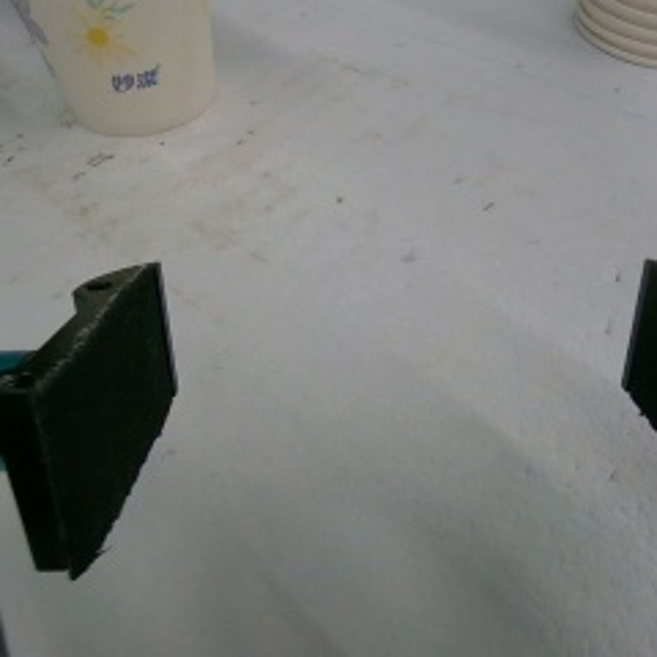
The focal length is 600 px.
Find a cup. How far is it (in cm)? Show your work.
Location: (132, 64)
Endpoints: (50, 68), (214, 68)
Size in the image = 214 − 50 = 164 px
True size ≈ 5.2 cm
Depth = focal length × true size / size in the image = 600 × 5.2 / 164 = 19.0 cm
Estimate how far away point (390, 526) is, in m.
0.115
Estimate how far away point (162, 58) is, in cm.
18.7
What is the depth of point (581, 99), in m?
0.211
